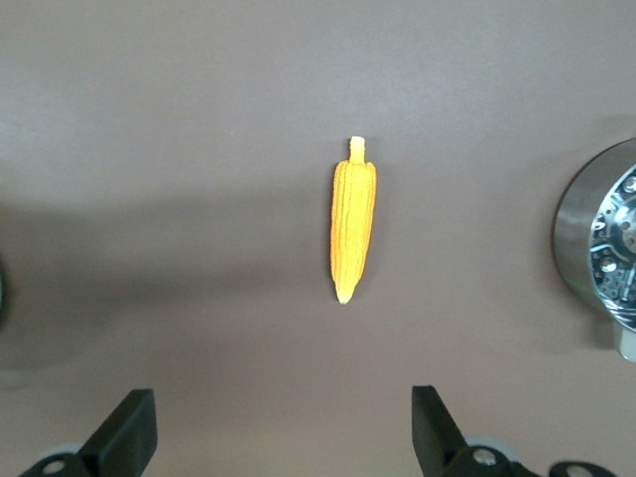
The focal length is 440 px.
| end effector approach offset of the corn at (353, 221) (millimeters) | 371 |
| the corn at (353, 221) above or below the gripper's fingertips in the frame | above |
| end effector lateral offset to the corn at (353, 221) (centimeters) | 6.2 right |
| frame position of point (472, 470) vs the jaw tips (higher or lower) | lower |
